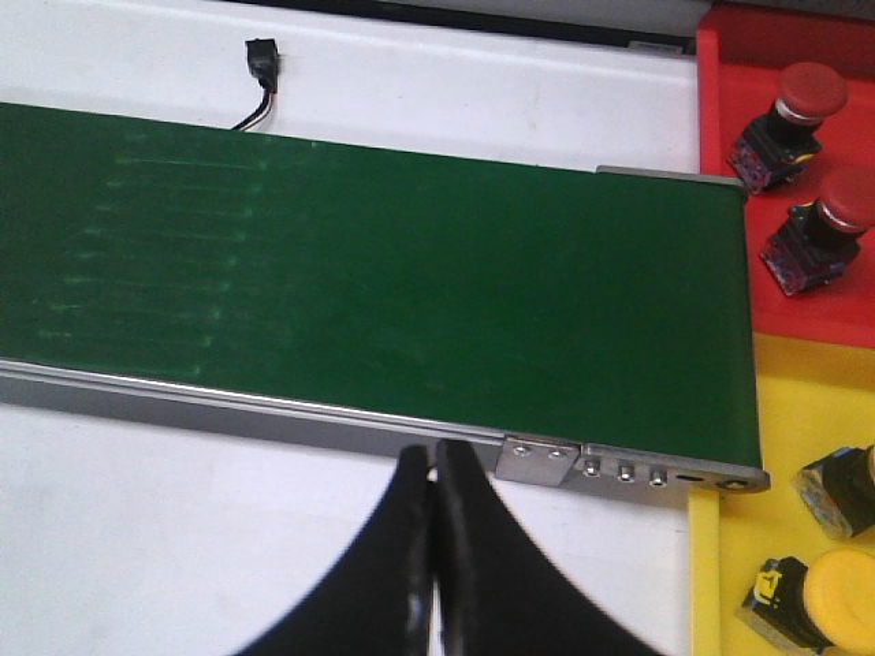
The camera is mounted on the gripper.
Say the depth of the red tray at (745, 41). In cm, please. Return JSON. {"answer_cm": 46.7}
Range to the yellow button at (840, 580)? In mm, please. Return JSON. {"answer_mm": 259}
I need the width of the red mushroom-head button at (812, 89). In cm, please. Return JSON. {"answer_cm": 3.6}
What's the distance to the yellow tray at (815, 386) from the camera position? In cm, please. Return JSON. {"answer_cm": 37.3}
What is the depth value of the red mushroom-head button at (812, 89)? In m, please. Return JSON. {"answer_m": 0.370}
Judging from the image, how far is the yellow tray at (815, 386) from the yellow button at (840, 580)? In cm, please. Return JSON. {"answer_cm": 14.1}
